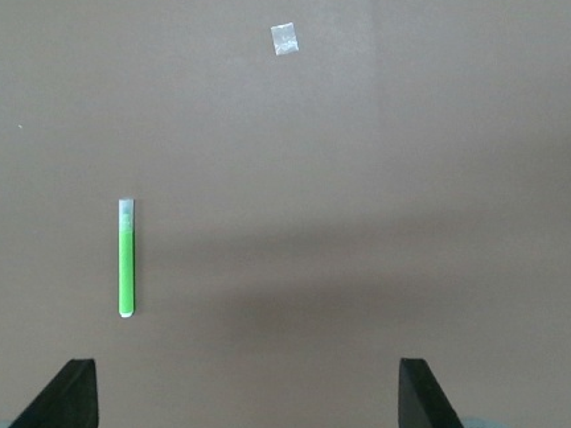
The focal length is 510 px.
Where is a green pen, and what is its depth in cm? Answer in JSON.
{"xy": [126, 256], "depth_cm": 56.4}
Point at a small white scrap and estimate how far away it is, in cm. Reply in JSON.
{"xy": [284, 38], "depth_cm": 53.7}
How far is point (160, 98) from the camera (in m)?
0.55
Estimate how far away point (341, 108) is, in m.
0.54
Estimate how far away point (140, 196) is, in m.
0.56
